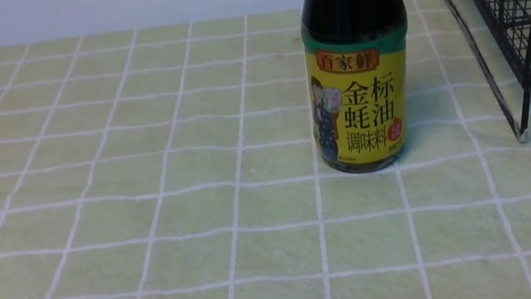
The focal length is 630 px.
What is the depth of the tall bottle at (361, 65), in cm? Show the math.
Physical size ≈ 5.2 cm
Edges: (307, 65), (405, 65)
Apparent size = 405 - 307 = 98 px
Depth = focal length · physical size / apparent size = 630 · 5.2 / 98 = 33.4 cm
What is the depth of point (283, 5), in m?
0.55
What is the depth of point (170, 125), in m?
0.43
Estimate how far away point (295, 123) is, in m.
0.42
